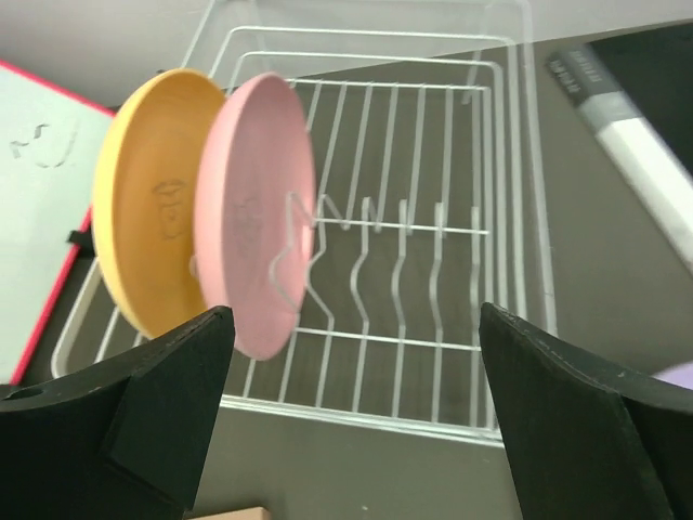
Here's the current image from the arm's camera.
point (x=282, y=164) camera distance: 13.3 inches
3D dist point (x=282, y=164) to point (x=57, y=95): 11.2 inches
closest between point (x=140, y=78) and point (x=8, y=349): point (x=8, y=349)
point (x=72, y=141) distance from viewpoint: 16.9 inches
distance camera to point (x=57, y=95): 17.1 inches
